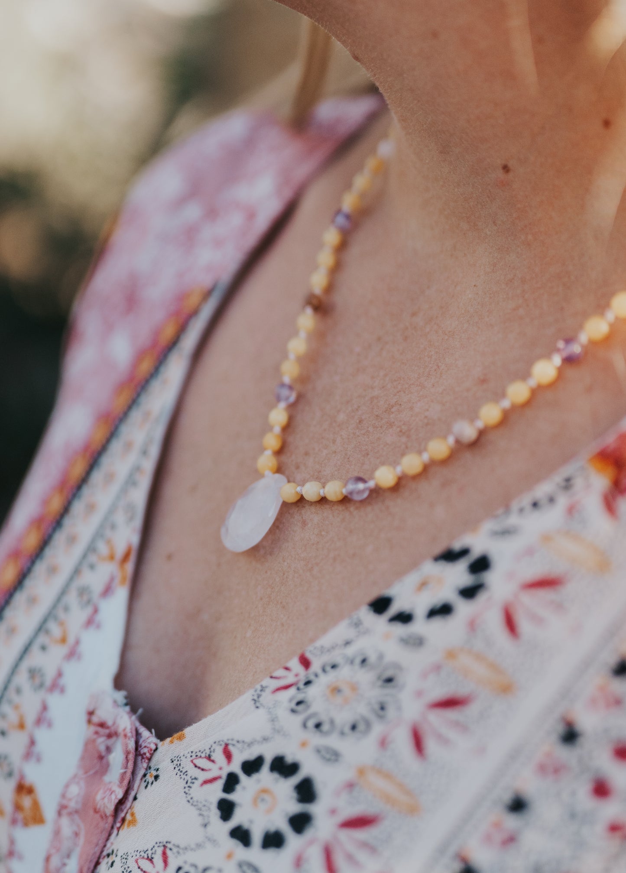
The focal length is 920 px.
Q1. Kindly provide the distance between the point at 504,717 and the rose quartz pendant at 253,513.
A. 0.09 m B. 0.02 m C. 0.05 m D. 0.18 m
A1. A. 0.09 m

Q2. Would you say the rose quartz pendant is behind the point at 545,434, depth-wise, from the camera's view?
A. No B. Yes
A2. B. Yes

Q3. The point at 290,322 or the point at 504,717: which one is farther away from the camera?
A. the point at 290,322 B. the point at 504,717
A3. A. the point at 290,322

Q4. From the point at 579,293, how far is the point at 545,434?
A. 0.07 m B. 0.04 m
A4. B. 0.04 m

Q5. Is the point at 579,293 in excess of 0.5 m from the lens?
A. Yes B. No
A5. B. No

